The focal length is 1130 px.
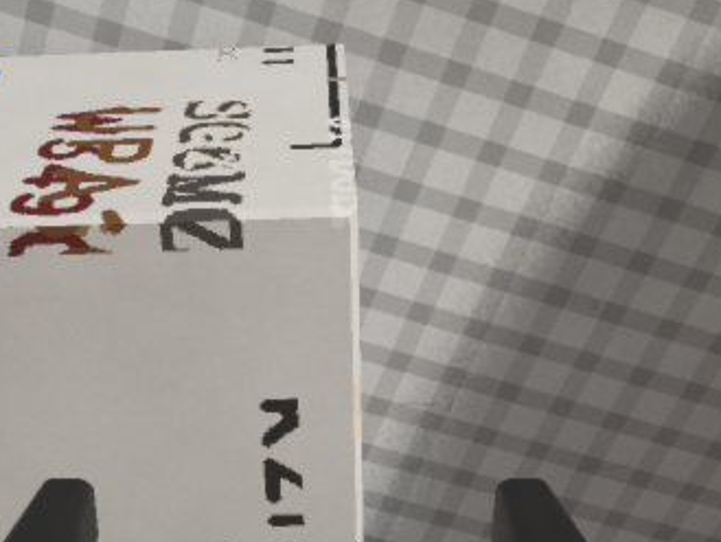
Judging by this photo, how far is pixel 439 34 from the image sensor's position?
0.158 meters

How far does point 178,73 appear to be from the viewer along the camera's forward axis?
0.148 meters

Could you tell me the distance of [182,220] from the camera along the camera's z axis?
113 mm

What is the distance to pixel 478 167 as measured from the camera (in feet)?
0.552

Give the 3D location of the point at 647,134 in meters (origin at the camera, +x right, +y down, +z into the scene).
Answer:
(0.042, -0.020, 0.167)

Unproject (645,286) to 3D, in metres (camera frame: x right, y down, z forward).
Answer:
(0.044, 0.002, 0.180)

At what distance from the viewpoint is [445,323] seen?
0.182m

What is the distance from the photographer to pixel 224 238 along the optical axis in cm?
11.4

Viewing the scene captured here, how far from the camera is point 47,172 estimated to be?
12.2 centimetres

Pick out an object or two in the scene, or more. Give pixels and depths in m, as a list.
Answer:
- box (38, 339): 0.119 m

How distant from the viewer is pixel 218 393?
0.404 feet
